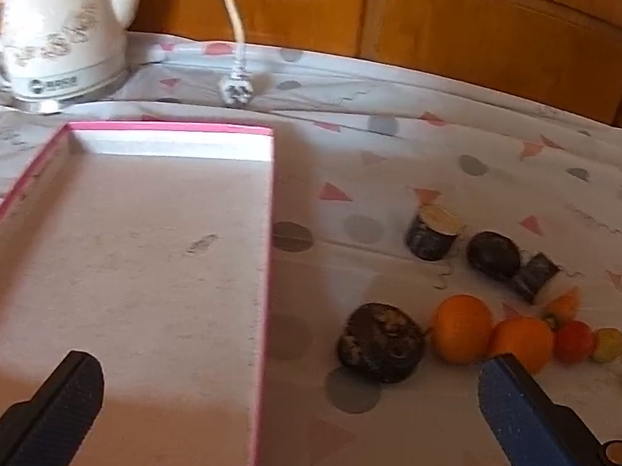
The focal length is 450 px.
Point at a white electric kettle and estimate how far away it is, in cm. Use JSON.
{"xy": [59, 42], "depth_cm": 38.9}
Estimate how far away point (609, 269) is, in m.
0.323
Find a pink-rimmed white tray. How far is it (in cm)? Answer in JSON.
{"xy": [129, 246], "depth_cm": 28.4}
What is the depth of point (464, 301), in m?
0.238
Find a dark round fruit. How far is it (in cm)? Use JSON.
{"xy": [381, 345], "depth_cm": 22.2}
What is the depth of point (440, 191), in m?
0.378
